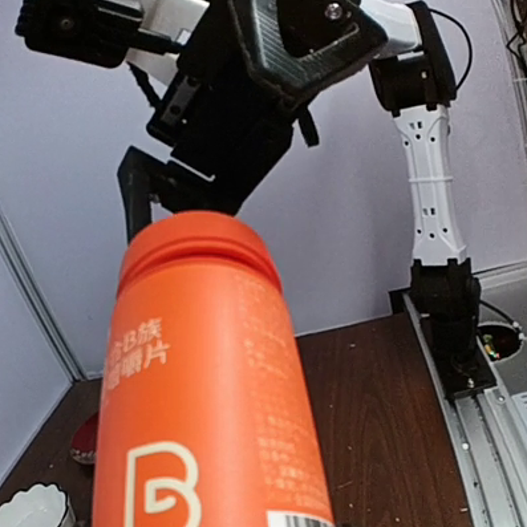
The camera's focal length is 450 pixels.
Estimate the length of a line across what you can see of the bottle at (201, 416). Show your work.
True span ~ 4.5 cm
Endpoints: (100, 416), (311, 416)
Span in pixels = 311 - 100 = 211 px
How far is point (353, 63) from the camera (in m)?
0.132
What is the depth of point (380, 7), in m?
0.333
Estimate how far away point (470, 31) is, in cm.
52.9
